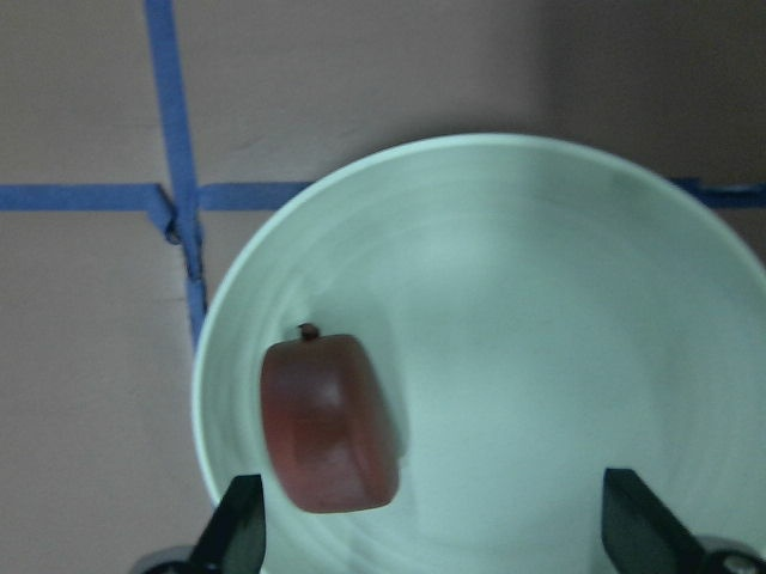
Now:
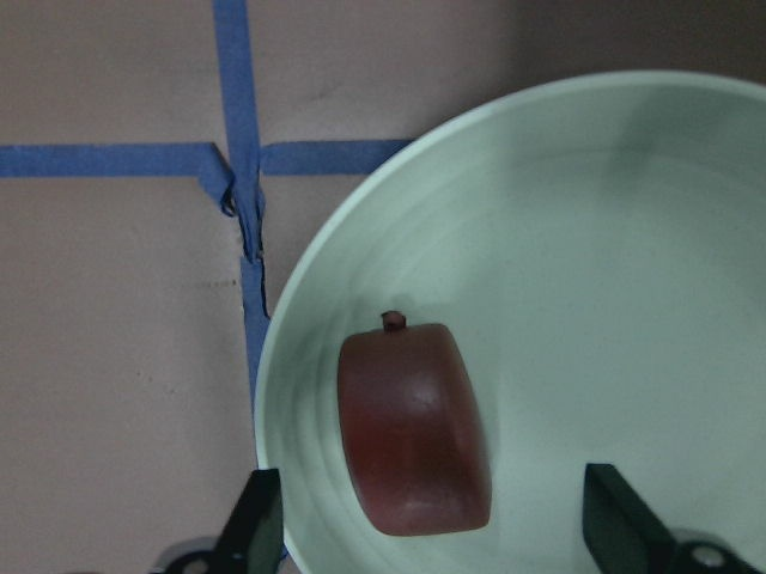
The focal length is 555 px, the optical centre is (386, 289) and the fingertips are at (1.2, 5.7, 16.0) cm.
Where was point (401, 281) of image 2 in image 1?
[319, 298]
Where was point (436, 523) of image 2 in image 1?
[343, 502]
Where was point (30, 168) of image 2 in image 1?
[9, 203]
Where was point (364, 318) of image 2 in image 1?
[289, 328]
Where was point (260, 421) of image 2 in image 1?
[198, 416]
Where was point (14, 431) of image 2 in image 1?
out of view
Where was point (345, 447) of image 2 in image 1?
[267, 437]
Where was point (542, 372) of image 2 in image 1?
[444, 375]
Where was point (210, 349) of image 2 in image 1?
[162, 356]
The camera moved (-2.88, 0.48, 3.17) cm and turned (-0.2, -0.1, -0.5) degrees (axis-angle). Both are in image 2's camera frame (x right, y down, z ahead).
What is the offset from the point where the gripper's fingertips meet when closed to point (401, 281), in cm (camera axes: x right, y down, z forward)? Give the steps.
In image 1: (319, 298)
Lens distortion: small
Corrected for the turn = (319, 298) rotated by (0.2, 0.1, 0.5) degrees = (320, 295)
Parallax in x = 320 - 401 = -81 px
Pixels from centre = 320 - 386 = -66 px
Depth = (focal length · move right - pixels from centre · move ahead) / parallax = (555 · (-2.88) - (-66) · 3.17) / (-81) = (-1598.4 - (-209.22)) / (-81) = -1389.18 / (-81) = 17.2 cm
Right of the camera = (x - centre x) · depth / focal length = (401 - 386) · 17.2 / 555 = 0.5 cm
Down from the camera = (y - centre y) · depth / focal length = (281 - 289) · 17.2 / 555 = -0.2 cm
From the fingertips = (right, down, depth) - fingertips = (0.5, -0.2, 17.2) - (1.2, 5.7, 16.0) = (-0.7, -5.9, 1.2) cm
Between the fingers? no
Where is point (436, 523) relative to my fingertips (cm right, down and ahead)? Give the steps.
In image 1: (343, 502)
Lens distortion: small
Corrected for the turn = (343, 502) rotated by (0.2, 0.1, 0.5) degrees = (342, 499)
Parallax in x = 342 - 436 = -94 px
Pixels from centre = 342 - 386 = -44 px
Depth = (focal length · move right - pixels from centre · move ahead) / parallax = (555 · (-2.88) - (-44) · 3.17) / (-94) = (-1598.4 - (-139.48)) / (-94) = -1458.92 / (-94) = 15.5 cm
Right of the camera = (x - centre x) · depth / focal length = (436 - 386) · 15.5 / 555 = 1.4 cm
Down from the camera = (y - centre y) · depth / focal length = (523 - 289) · 15.5 / 555 = 6.5 cm
From the fingertips = (right, down, depth) - fingertips = (1.4, 6.5, 15.5) - (1.2, 5.7, 16.0) = (0.2, 0.8, -0.5) cm
Between the fingers? yes
